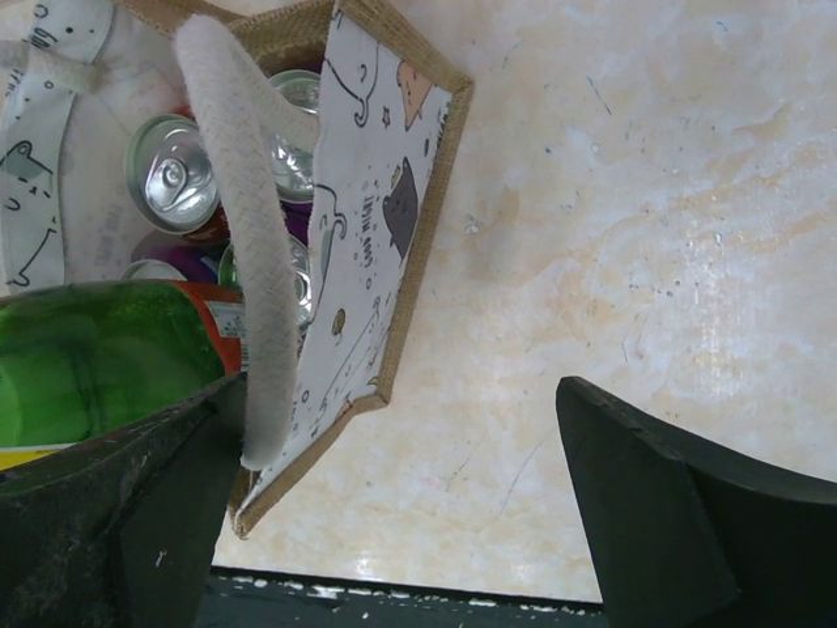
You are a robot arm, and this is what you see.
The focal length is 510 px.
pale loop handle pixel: [242, 236]
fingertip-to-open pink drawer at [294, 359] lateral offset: not found
